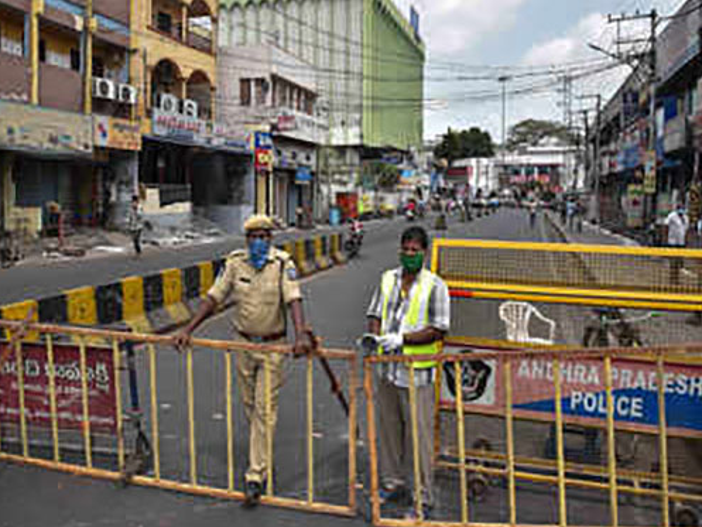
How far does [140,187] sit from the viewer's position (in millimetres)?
26568

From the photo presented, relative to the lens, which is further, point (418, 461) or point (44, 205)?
point (44, 205)

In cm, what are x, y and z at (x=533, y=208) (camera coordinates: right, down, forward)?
(1051, -318, 3748)

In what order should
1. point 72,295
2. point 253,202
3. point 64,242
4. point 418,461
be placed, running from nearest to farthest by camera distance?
point 418,461 → point 72,295 → point 64,242 → point 253,202

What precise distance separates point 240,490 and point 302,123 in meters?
37.1

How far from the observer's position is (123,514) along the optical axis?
390cm

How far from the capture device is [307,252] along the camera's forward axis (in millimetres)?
16963

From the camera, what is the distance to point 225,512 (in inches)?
156

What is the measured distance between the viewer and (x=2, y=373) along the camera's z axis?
15.4ft

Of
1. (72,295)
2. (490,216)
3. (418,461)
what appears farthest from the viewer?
(490,216)

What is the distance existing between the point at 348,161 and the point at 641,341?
51914mm

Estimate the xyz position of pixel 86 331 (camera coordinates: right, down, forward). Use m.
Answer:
(-1.75, 0.45, 4.28)

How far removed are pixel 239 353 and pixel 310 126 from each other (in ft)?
126

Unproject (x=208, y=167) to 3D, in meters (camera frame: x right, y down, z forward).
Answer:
(-7.82, -5.26, 35.48)

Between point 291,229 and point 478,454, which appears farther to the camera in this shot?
point 291,229

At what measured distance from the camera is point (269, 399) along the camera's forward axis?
163 inches

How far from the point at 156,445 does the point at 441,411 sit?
1938mm

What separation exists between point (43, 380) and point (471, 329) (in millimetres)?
3043

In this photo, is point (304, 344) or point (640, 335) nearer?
point (304, 344)

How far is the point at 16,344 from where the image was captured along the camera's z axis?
4.47m

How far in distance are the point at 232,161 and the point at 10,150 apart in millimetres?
16589

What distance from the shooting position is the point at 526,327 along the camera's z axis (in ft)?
14.7

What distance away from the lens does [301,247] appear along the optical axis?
16.4 metres
